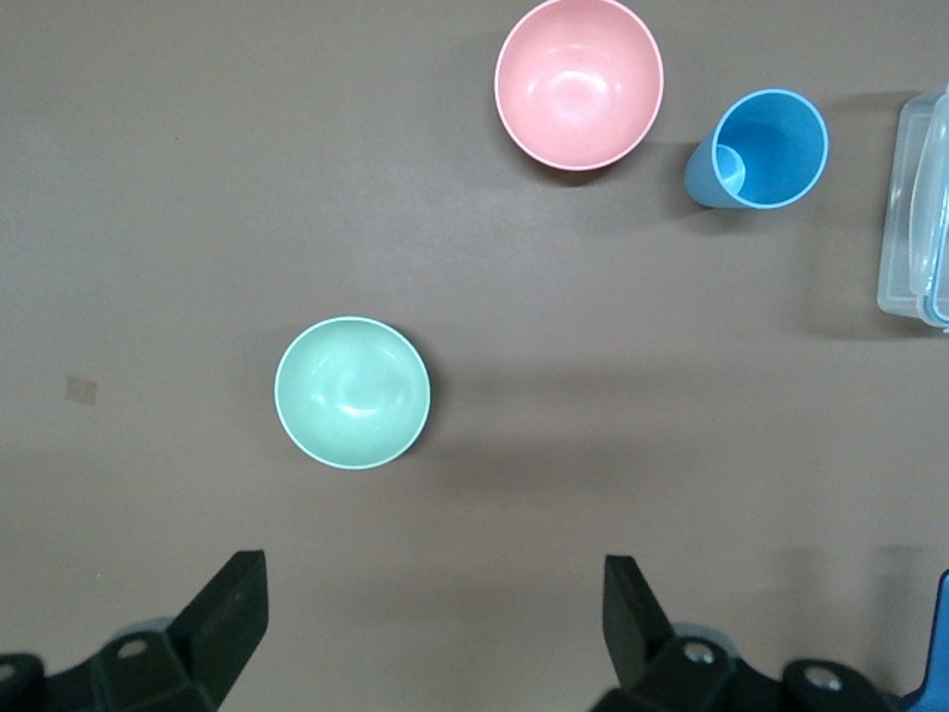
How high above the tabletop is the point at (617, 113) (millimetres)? It's 23 millimetres up.
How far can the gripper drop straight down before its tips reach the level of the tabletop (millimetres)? I'd estimate 384 millimetres.
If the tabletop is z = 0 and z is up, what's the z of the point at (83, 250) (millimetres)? It's 0 millimetres up.
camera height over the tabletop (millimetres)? The camera is at 537 millimetres.
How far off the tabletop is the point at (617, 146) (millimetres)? It's 38 millimetres up.
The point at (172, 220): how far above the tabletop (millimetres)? It's 0 millimetres up.
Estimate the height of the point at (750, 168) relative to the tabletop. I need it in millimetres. It's 16 millimetres up.
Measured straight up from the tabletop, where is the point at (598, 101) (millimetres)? It's 16 millimetres up.
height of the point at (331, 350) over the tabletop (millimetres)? It's 19 millimetres up.
